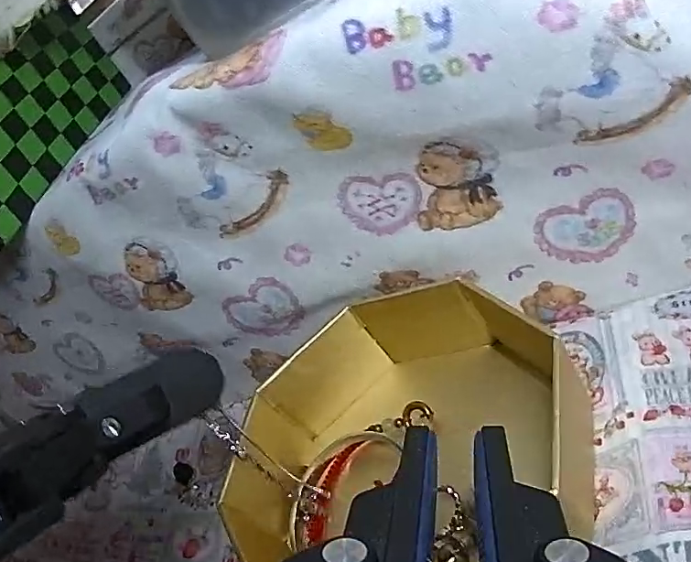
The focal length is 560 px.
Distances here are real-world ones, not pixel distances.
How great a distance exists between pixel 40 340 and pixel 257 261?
0.163m

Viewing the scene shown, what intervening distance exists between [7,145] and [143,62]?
98mm

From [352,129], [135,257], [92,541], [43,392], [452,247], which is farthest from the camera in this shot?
[43,392]

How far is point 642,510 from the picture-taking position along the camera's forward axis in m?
0.135

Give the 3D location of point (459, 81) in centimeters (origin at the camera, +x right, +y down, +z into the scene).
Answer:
(3.0, -5.5, 14.6)

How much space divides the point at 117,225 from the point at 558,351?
17.3 cm

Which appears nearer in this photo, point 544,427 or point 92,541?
point 544,427

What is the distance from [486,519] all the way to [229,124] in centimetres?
14.2

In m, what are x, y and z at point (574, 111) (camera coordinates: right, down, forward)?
(0.063, -0.049, 0.145)

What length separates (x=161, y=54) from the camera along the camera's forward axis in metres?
0.277

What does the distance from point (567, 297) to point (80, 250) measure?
0.203 metres

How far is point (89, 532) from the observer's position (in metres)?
0.280

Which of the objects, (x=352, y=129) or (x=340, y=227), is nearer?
(x=352, y=129)

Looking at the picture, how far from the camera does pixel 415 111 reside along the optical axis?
15.7cm

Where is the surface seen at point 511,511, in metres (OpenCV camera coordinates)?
(0.027, 0.039, 0.086)

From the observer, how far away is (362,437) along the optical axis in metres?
0.213

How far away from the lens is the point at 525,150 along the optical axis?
0.162 metres

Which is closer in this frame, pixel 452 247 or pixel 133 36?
pixel 452 247

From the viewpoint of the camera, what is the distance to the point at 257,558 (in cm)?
16.8

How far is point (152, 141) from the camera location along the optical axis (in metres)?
0.185

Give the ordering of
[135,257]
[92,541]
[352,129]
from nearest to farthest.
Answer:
[352,129], [135,257], [92,541]

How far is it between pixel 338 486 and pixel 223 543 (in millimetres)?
64

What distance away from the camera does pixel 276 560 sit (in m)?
0.176
